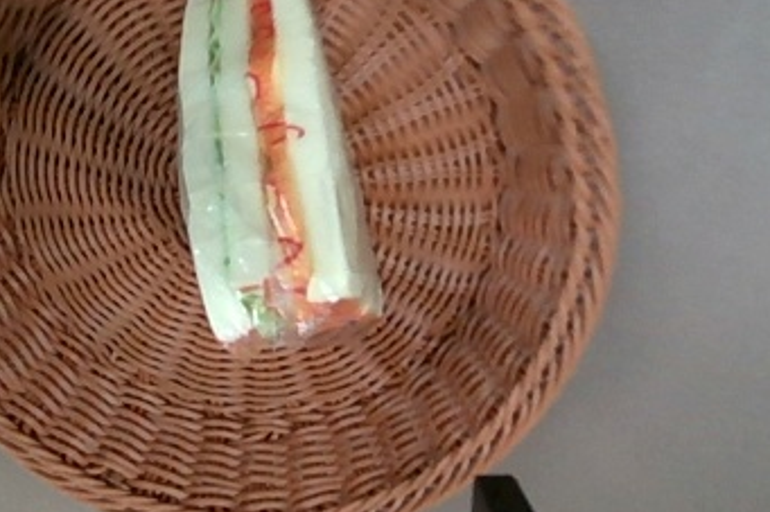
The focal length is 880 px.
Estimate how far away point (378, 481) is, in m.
0.365
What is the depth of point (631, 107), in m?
0.358
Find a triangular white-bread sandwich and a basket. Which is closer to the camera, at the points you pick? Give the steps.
Triangular white-bread sandwich: pixel (269, 186), depth ≈ 27.7 cm
Basket: pixel (23, 208), depth ≈ 39.4 cm
Comparison: 27.7 < 39.4
Closer to the camera: triangular white-bread sandwich
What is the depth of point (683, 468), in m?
0.399
